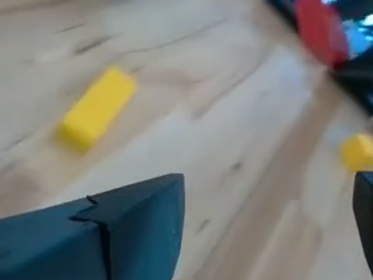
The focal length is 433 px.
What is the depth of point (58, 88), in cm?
29.9
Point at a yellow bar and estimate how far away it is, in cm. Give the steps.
Position in the image: (95, 109)
Endpoints: (82, 96), (112, 123)
Size in the image = √((112 - 82)² + (123 - 96)²) = 40 px
Actual size ≈ 2.7 cm
Depth = focal length · actual size / size in the image = 433 · 2.7 / 40 = 29.2 cm
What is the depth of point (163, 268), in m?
0.09
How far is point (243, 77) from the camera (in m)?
0.47
